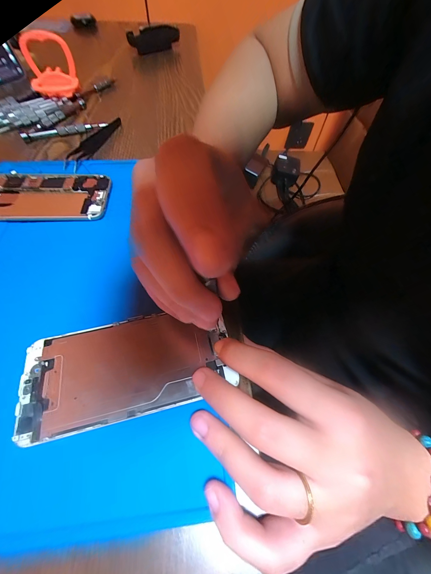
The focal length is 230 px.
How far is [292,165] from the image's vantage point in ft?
2.41

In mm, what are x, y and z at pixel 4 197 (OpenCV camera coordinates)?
(-214, -91, 235)

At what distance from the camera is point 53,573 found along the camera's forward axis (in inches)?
4.35

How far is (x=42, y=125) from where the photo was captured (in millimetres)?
304

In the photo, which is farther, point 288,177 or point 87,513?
point 288,177

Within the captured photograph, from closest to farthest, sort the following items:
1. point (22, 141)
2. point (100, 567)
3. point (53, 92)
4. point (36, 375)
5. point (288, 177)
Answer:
point (100, 567), point (36, 375), point (22, 141), point (53, 92), point (288, 177)

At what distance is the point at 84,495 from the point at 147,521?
36 mm

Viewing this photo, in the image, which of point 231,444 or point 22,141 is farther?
point 22,141

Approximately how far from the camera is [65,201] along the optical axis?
23.6cm

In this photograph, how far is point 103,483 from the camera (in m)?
0.13

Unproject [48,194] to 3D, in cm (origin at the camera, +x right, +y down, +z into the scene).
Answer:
(-17.5, -9.7, 24.2)

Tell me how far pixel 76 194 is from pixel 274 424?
0.27 m

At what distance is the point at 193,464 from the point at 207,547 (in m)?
0.03

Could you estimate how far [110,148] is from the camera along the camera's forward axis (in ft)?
0.96

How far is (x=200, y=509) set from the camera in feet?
0.40

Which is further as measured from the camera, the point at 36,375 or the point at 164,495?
the point at 36,375

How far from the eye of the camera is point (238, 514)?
113 mm

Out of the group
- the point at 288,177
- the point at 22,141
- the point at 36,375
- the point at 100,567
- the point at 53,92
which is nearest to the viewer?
the point at 100,567

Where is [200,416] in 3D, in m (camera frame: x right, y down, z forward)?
(-0.009, 0.076, 0.136)

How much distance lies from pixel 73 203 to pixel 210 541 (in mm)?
281

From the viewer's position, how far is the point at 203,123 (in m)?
0.27

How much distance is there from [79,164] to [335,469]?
13.90 inches
